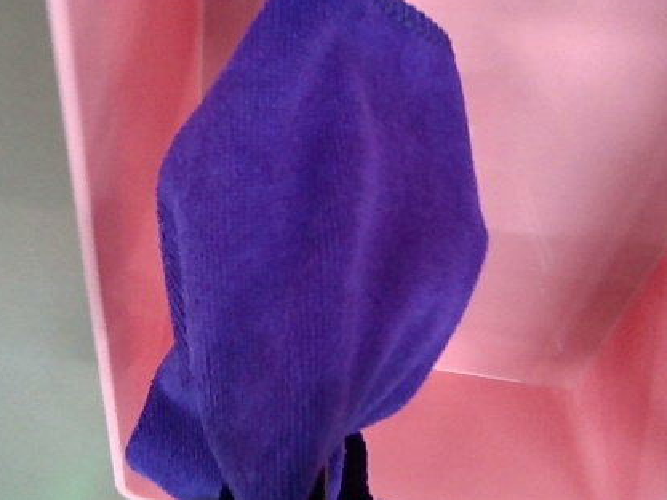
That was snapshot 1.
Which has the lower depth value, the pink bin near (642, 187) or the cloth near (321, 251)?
Looks like the cloth.
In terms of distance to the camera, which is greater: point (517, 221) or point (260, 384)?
Point (517, 221) is more distant.
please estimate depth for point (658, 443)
Close to 10.8 inches.
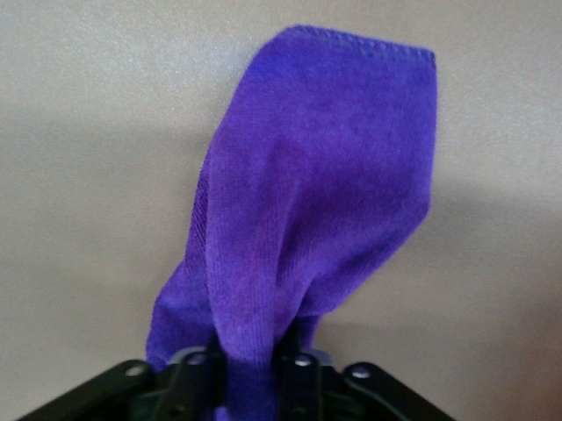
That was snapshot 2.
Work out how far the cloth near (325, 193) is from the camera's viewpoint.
5.1 inches from the camera.
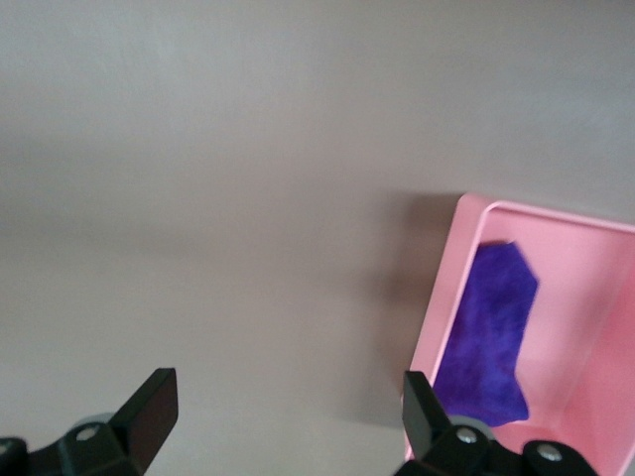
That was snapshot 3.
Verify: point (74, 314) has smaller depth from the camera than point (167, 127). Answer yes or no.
no
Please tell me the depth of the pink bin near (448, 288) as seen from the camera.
About 16.0 inches.
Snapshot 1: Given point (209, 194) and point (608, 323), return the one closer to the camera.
Should be point (209, 194).
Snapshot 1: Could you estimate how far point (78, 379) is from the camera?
About 15.4 inches.
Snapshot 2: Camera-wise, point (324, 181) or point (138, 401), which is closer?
Point (138, 401).
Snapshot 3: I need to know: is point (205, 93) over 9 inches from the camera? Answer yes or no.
yes
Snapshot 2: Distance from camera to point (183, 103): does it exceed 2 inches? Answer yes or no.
yes
